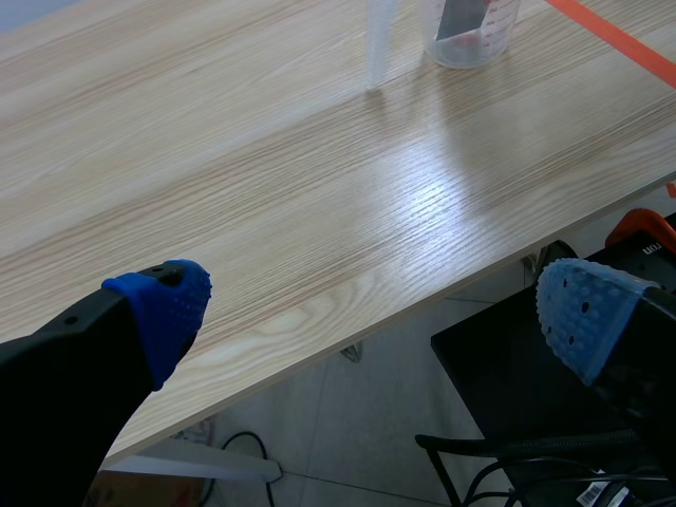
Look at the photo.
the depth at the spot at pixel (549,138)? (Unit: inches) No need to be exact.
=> 12
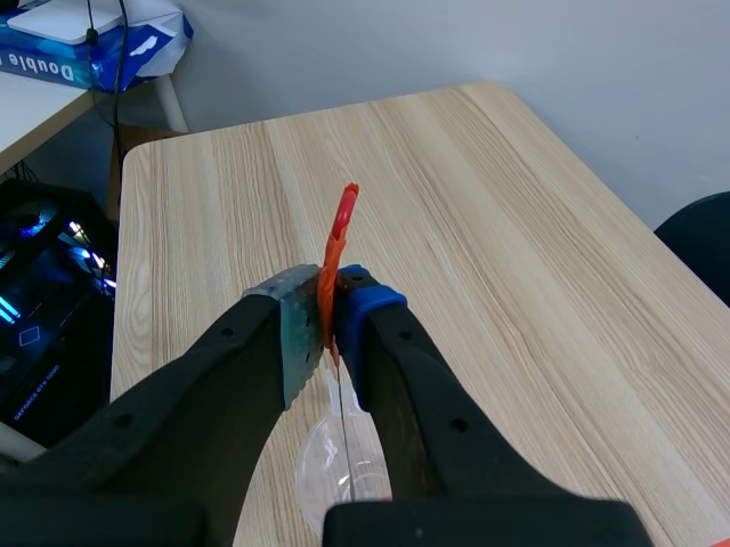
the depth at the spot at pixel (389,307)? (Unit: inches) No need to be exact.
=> 4
